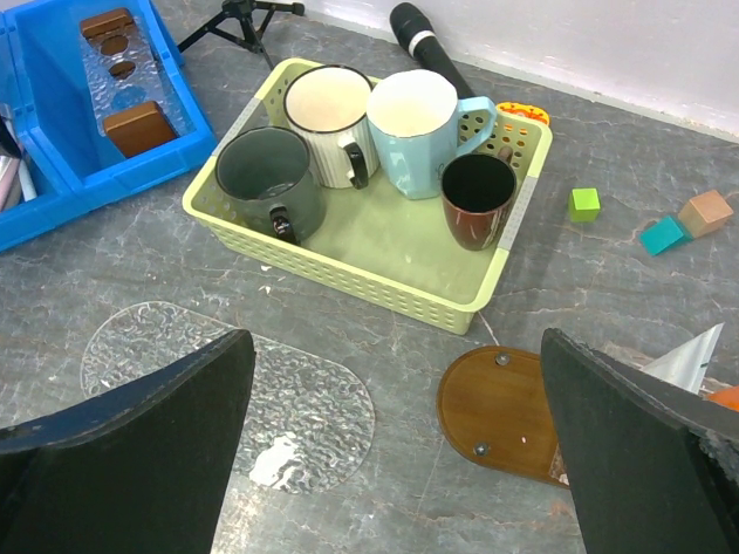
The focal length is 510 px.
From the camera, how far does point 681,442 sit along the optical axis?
0.072 m

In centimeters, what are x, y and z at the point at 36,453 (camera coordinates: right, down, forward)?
(-4.1, 2.2, 6.4)

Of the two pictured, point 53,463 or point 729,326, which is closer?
point 53,463

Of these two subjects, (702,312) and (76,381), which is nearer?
(702,312)

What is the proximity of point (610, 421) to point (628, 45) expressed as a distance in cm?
57.2

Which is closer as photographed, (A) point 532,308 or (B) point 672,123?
(A) point 532,308

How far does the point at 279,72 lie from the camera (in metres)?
0.537

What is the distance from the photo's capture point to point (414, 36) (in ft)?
1.991

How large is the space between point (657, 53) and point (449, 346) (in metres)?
0.391

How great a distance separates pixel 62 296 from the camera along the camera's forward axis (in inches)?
21.44

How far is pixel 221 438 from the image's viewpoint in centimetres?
12.4

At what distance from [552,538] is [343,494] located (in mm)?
171

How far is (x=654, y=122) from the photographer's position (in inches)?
21.78

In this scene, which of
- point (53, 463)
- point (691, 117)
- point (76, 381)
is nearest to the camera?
point (53, 463)

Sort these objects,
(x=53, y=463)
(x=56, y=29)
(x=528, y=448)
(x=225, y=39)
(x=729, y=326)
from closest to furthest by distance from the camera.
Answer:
1. (x=53, y=463)
2. (x=528, y=448)
3. (x=729, y=326)
4. (x=56, y=29)
5. (x=225, y=39)

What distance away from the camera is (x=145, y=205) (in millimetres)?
585

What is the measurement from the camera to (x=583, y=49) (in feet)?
1.858

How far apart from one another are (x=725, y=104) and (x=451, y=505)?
1.686 feet

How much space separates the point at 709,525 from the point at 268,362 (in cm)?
44.3

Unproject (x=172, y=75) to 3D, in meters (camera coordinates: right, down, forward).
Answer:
(-0.194, -0.200, 0.513)

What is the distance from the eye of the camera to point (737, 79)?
503mm

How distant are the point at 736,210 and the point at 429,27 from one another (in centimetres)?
40.0

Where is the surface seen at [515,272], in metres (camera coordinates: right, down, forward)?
(0.145, -0.005, 0.492)
